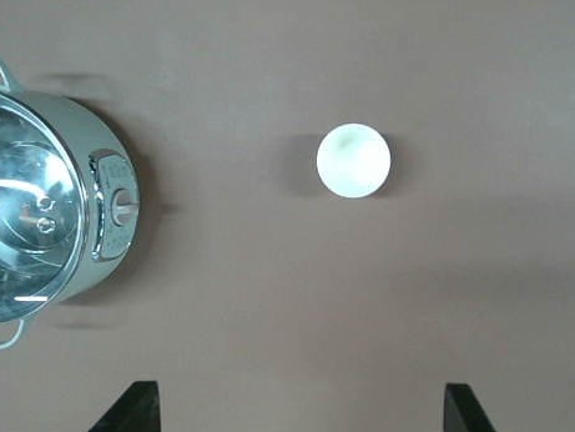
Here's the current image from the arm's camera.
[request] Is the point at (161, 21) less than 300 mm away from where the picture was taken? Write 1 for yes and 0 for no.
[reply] 0
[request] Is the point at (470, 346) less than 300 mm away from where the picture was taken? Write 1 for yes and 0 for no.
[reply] 0
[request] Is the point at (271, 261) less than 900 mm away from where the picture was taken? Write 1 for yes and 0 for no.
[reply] 1
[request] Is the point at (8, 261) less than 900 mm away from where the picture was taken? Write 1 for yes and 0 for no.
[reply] 1
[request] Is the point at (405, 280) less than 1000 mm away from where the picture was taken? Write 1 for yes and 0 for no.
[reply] 1
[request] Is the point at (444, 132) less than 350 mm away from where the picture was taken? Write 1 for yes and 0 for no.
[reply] 0
